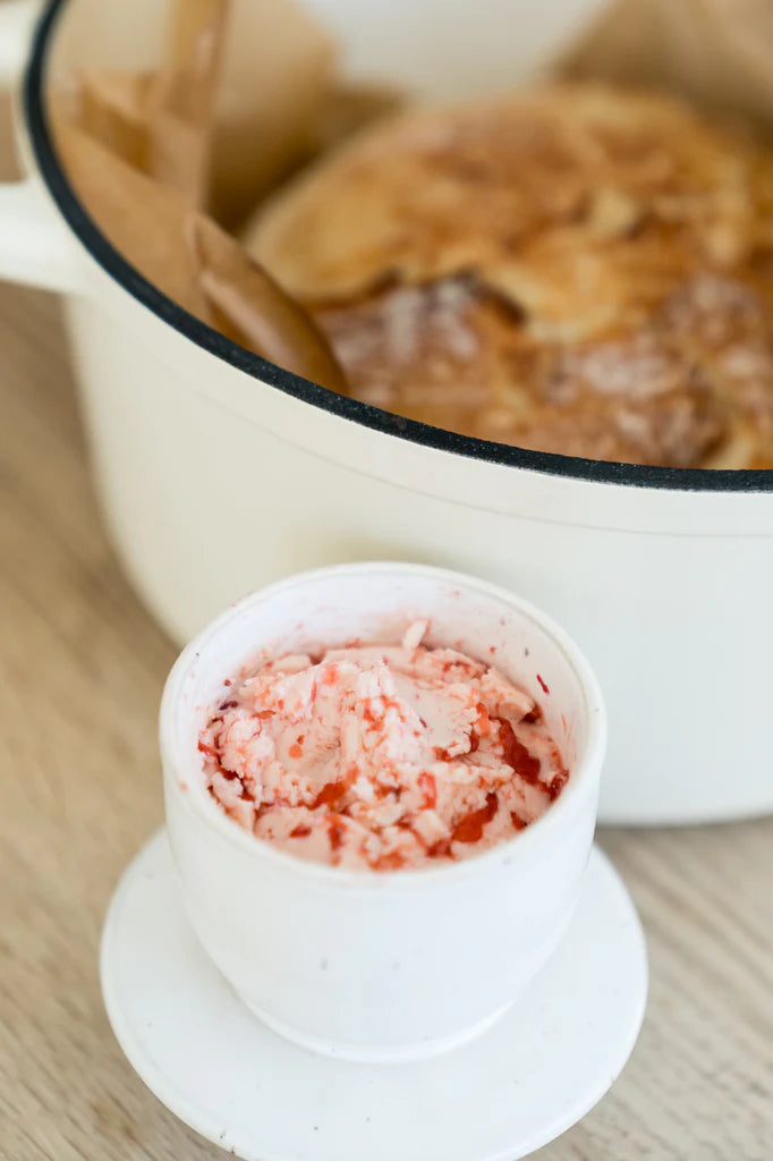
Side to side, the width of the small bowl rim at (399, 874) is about 8.0 centimetres.
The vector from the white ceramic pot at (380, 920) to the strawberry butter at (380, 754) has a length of 3.6 centimetres.
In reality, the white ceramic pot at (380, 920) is 7.7 centimetres wide.
